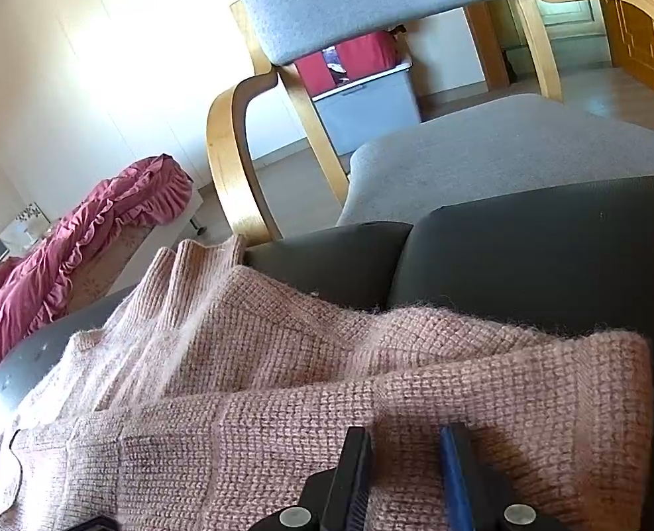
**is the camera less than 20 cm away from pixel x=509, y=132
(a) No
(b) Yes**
(a)

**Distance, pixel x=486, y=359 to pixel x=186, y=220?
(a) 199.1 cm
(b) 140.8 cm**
(a)

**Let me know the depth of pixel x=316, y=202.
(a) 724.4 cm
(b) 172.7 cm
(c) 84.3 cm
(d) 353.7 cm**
(b)

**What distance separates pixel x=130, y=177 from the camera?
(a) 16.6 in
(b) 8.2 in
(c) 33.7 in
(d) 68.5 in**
(d)

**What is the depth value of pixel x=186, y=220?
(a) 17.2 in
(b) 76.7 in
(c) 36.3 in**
(b)

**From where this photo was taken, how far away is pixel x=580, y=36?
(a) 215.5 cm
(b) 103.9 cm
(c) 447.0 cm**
(a)

